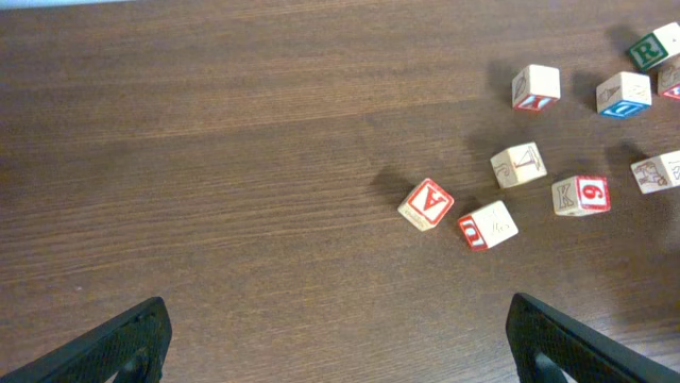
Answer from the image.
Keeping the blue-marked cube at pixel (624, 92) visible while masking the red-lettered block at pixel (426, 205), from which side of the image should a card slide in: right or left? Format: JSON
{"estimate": "left"}

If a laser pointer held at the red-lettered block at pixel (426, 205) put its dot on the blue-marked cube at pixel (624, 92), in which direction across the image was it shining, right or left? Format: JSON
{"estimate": "right"}

